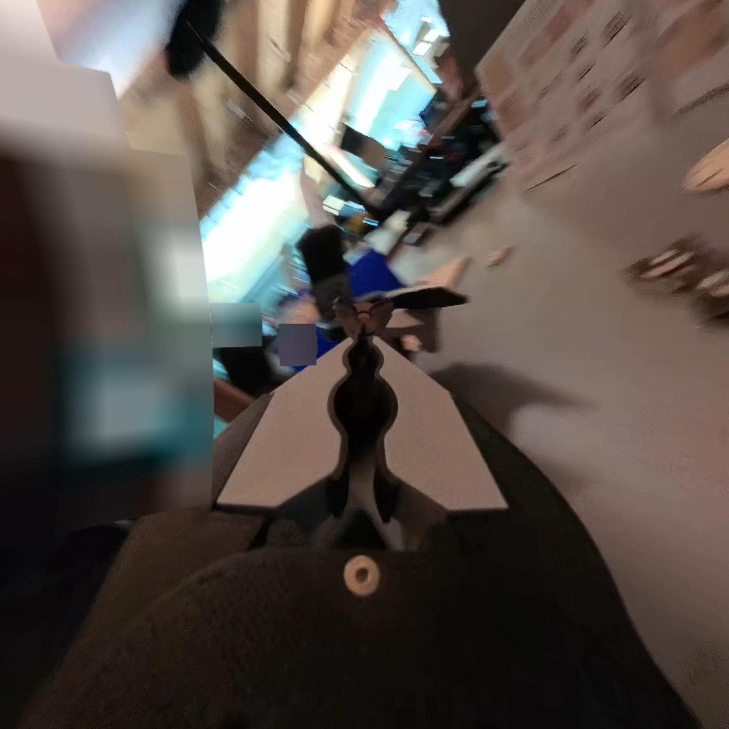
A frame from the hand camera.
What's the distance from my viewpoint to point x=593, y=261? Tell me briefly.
Its depth is about 24.2 centimetres.
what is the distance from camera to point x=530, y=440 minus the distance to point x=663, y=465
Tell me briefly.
About 5.7 centimetres further away.
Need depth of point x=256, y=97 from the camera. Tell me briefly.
It's 150.0 centimetres away.
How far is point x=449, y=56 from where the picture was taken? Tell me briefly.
I'd estimate 179.7 centimetres.
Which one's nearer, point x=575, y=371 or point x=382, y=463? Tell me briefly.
Point x=382, y=463 sits closer.
